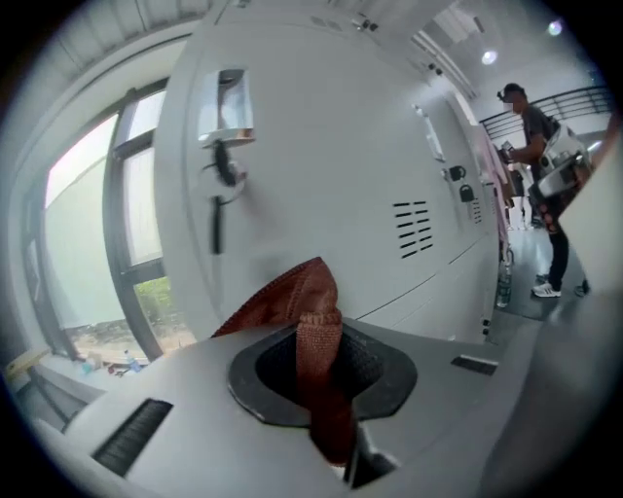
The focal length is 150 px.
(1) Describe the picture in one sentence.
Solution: A fisheye view shows a reddish-brown cloth at a dark opening in a grey surface, with a pale cabinet with keys hanging from it behind, windows on the left and a person standing on the right.
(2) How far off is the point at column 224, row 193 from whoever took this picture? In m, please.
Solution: 0.090 m.
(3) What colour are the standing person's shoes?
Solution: The shoes look mostly white.
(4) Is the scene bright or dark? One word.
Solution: Bright
